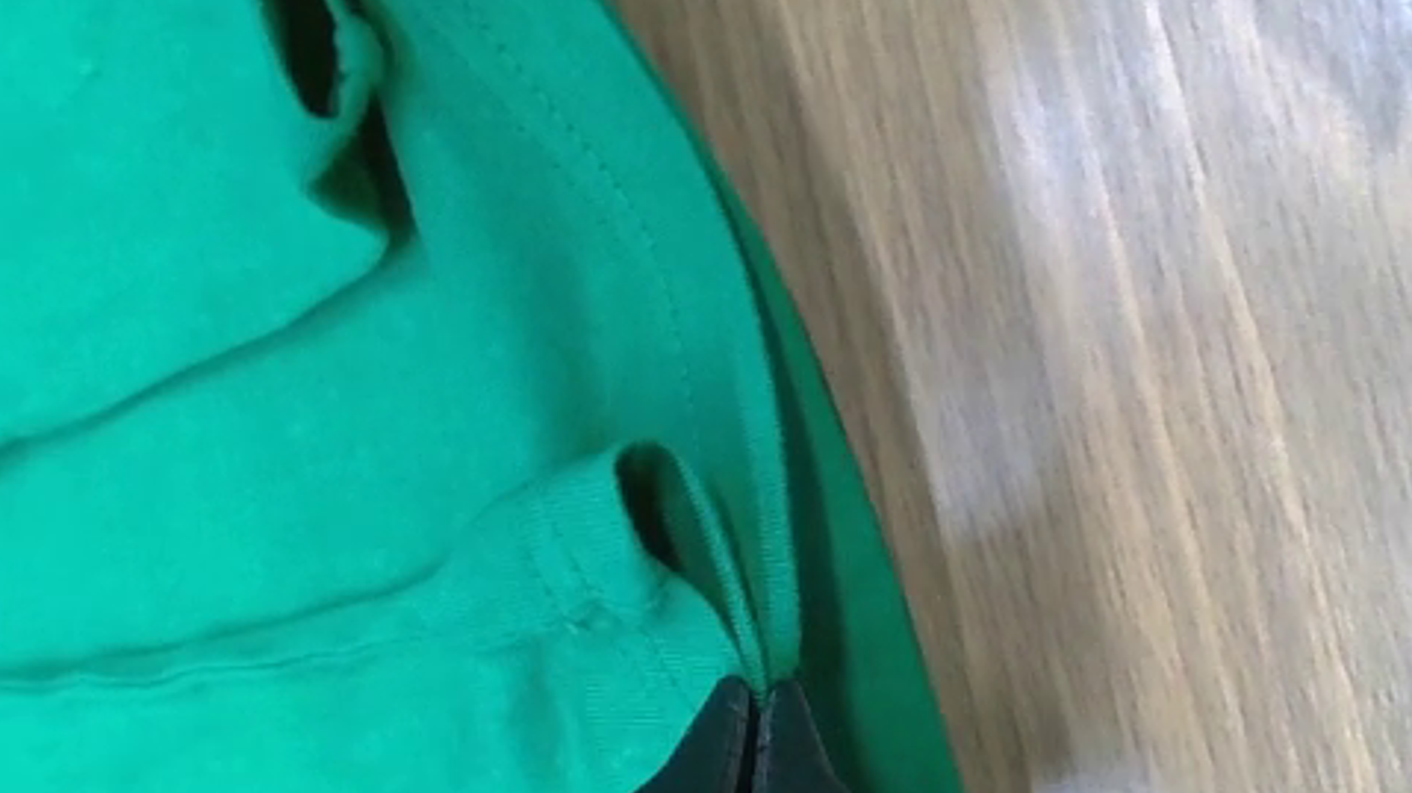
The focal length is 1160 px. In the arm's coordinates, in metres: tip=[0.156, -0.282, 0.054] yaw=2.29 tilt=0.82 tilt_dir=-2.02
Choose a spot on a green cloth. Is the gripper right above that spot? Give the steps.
Green cloth: at (349, 443)
Going straight down, the gripper lands at: (837, 662)
Offset right in the image ≈ -0.099 m
Offset up in the image ≈ 0.032 m
Image right, in the arm's axes = (cos(yaw), sin(yaw)) = (cos(2.29), sin(2.29)) = (-0.659, 0.752)
Image up, in the arm's axes = (-sin(yaw), cos(yaw)) = (-0.752, -0.659)
Move = offset right × image right + offset up × image up = -0.099 × (-0.659, 0.752) + 0.032 × (-0.752, -0.659) = (0.041, -0.096) m
Target = tip + move = (0.156, -0.282) + (0.041, -0.096) = (0.197, -0.378) m
Length of the move = √(0.041² + (-0.096)²) = 0.104 m
Lined up (within 0.02 m)? 0.104 ≥ 0.02, so no
